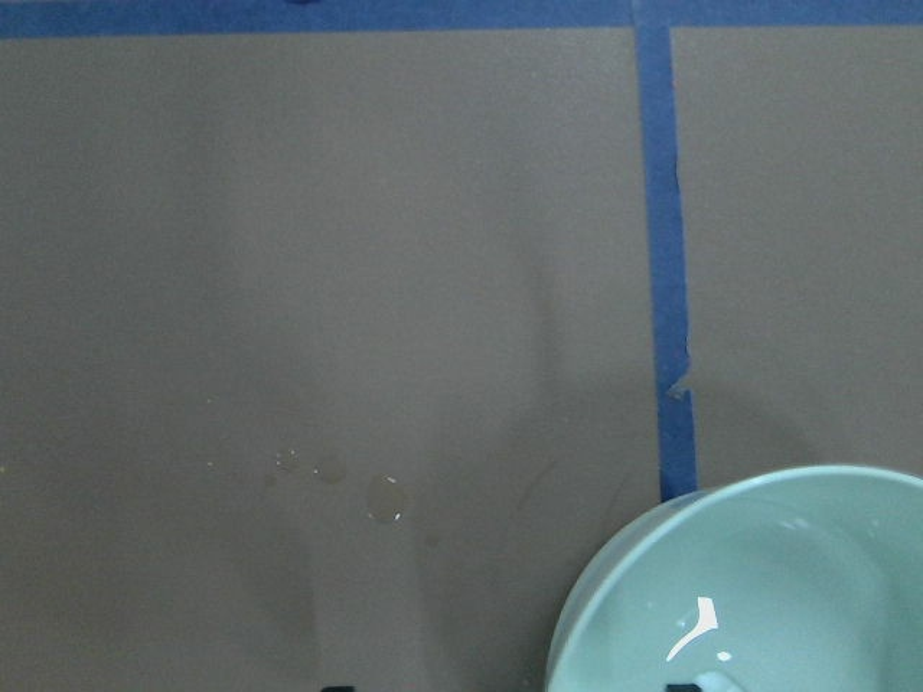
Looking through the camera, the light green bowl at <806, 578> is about 17 cm away.
